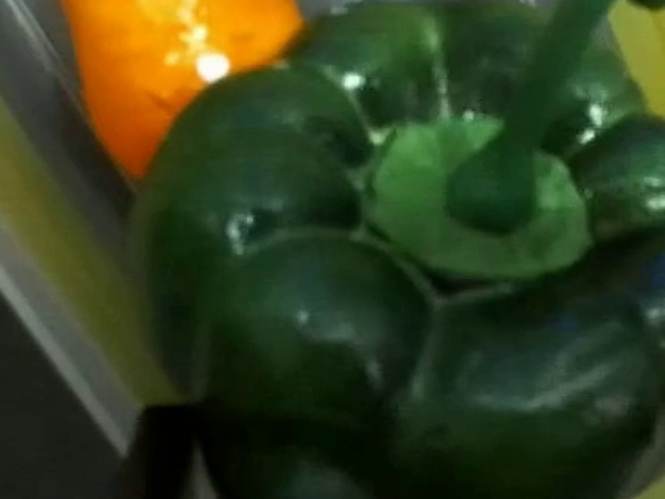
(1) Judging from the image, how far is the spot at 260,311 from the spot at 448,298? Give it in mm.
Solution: Close to 22 millimeters.
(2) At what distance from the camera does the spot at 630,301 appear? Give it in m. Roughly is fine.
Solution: Depth: 0.13 meters.
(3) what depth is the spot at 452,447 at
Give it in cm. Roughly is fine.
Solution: I'd estimate 13 centimeters.
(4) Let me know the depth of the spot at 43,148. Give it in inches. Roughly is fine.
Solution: The camera is 9 inches from the spot at 43,148.
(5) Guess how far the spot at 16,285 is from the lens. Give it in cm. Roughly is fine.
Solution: Its depth is about 23 centimeters.
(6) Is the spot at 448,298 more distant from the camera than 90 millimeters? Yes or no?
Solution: Yes
